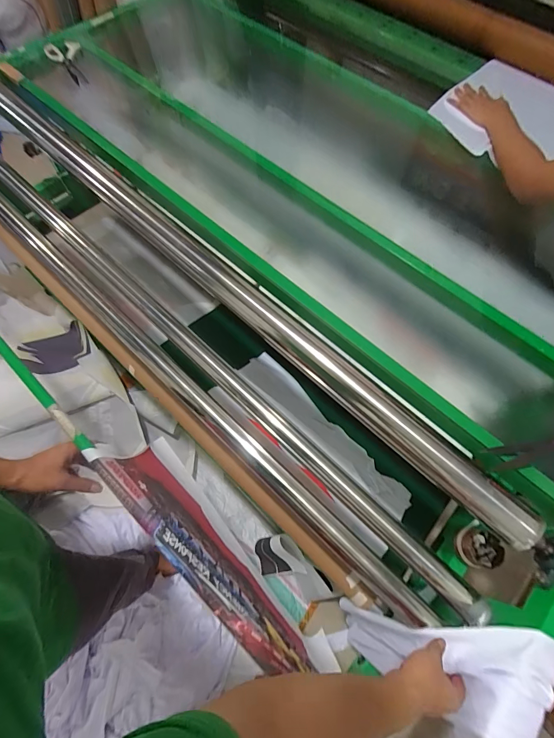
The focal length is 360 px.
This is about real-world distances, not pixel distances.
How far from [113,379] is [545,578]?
1.31m

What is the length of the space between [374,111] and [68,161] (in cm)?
97.0

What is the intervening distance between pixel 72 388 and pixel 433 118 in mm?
1450

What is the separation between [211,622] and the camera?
1.07 m

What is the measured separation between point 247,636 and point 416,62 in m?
1.76

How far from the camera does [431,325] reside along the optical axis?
1.06m

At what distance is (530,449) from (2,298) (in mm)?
1874

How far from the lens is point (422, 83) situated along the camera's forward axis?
4.574ft

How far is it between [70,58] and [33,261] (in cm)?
58.7

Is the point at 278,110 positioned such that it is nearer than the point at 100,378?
No

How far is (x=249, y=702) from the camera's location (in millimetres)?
332

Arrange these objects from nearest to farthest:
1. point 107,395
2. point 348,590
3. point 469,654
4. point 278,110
point 469,654
point 348,590
point 107,395
point 278,110

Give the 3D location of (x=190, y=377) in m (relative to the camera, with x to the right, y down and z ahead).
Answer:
(-0.193, 0.019, 0.801)

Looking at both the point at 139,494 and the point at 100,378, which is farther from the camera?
the point at 100,378

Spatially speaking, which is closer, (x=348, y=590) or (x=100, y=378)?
(x=348, y=590)

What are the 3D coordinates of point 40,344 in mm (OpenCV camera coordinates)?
(-968, -99, 1461)

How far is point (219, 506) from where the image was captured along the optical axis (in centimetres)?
131.3

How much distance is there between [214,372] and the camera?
2.598 ft

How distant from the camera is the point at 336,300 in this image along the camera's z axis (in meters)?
1.16

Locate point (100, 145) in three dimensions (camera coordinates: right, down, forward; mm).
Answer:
(-437, -553, 884)

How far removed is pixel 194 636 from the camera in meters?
1.05

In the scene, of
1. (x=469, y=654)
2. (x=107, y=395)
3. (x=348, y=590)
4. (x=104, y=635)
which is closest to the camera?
(x=469, y=654)

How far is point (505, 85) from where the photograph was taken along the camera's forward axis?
109.7 cm
